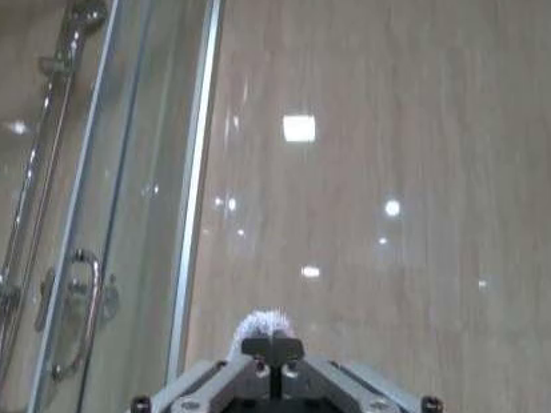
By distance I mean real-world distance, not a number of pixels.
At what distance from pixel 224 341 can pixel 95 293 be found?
436 millimetres

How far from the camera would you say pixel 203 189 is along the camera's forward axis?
47.15 inches

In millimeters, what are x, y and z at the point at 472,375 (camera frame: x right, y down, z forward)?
(450, 291, 1020)

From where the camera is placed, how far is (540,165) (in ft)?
3.75

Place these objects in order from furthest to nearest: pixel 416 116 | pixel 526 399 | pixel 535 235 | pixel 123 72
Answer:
pixel 416 116 > pixel 535 235 > pixel 526 399 > pixel 123 72

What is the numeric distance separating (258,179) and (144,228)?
39.4 cm

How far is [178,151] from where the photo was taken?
1111mm

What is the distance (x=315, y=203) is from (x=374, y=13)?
1.618 ft

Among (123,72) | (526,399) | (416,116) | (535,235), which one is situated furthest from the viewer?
(416,116)

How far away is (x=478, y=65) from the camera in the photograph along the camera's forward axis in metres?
1.24

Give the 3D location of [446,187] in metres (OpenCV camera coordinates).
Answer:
(0.438, -0.037, 1.150)

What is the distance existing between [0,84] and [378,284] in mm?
1296

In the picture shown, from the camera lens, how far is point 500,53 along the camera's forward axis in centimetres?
124.1

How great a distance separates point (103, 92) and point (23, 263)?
2.204ft

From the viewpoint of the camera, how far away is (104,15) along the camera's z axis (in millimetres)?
1395

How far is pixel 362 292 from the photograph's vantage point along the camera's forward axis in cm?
109.5

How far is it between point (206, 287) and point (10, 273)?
1.850 ft

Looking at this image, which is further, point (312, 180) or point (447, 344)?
point (312, 180)

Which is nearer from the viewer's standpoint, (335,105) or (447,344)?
(447,344)

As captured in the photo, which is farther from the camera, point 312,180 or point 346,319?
point 312,180

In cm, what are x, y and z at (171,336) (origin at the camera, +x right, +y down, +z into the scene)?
(-26.0, 24.2, 105.6)

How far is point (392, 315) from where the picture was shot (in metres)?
1.07

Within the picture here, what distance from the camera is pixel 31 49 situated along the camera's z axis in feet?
4.67
